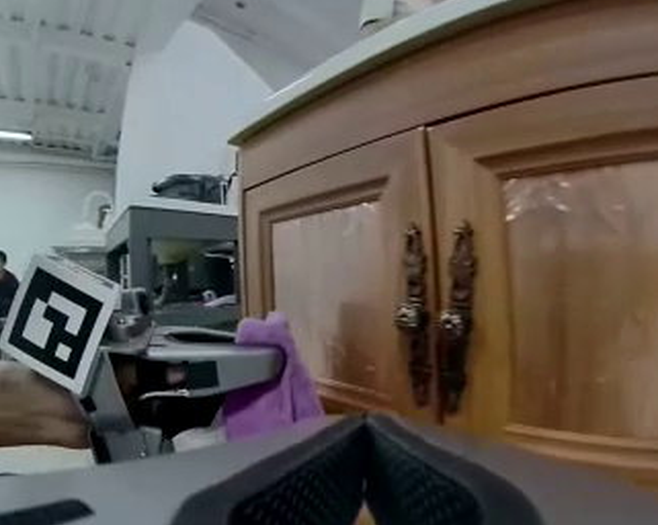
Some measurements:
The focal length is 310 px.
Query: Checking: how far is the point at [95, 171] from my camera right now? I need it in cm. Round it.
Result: The depth is 483 cm.
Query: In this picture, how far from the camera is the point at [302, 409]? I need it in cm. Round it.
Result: I'd say 25 cm.
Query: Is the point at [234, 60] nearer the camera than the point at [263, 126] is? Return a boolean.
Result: false
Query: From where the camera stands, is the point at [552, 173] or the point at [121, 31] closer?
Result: It's the point at [552, 173].
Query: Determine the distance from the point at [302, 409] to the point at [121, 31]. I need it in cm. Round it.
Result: 388 cm
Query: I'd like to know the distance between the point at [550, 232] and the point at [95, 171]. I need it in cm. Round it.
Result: Just about 657 cm.
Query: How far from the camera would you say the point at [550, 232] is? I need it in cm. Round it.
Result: Estimated at 17 cm.
